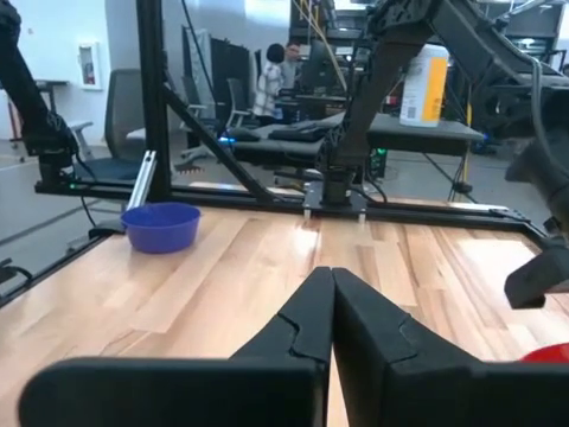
Seen from the camera, of point (x=112, y=49) and point (x=355, y=253) the further one is point (x=112, y=49).
Comparing point (x=555, y=278) with point (x=423, y=263), the nearer to the camera is point (x=555, y=278).
The real-world distance between point (x=555, y=278) and point (x=355, y=253) is approximately 39.6 cm.
Point (x=378, y=70) and point (x=423, y=263) are 29.6 cm apart.
